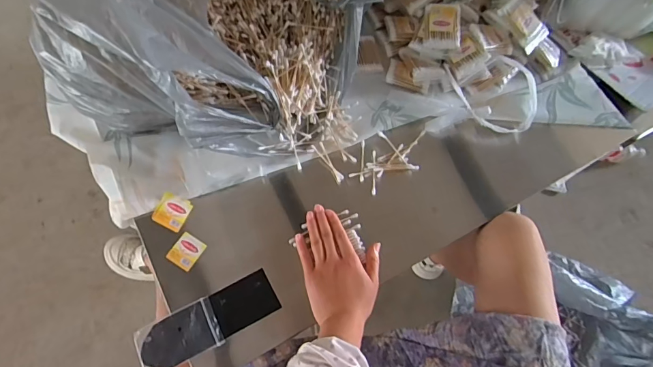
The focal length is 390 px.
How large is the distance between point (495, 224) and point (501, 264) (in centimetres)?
6.2

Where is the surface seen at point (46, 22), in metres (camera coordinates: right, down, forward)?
(-0.335, -0.192, 0.468)

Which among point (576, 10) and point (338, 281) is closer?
point (338, 281)

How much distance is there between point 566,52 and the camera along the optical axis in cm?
71.6

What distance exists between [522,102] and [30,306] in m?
1.212

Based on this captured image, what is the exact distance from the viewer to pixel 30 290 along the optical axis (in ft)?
3.277

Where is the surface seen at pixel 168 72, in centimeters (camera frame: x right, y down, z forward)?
(-18.4, -12.9, 45.4)

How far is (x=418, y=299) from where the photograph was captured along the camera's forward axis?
42.57 inches

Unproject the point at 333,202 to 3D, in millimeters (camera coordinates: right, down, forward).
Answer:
(21, 56, 1137)

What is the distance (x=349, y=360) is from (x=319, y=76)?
403 mm

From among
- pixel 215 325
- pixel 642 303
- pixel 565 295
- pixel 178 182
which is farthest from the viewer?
pixel 642 303

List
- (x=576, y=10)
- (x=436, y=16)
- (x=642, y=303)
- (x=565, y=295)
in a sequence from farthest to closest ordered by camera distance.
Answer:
(x=642, y=303)
(x=565, y=295)
(x=576, y=10)
(x=436, y=16)

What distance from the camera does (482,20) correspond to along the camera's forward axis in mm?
702

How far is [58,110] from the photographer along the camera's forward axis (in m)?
0.667

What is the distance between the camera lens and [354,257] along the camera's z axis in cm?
53.8

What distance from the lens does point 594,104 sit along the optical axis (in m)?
0.688

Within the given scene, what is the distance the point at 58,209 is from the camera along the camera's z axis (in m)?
1.091

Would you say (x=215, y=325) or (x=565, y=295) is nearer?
(x=215, y=325)

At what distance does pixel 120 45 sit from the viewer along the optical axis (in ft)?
1.490

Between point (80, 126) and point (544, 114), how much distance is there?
789 mm

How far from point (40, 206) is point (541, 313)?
123.9 centimetres

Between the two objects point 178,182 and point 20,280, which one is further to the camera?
point 20,280

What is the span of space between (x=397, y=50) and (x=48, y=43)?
1.697 ft
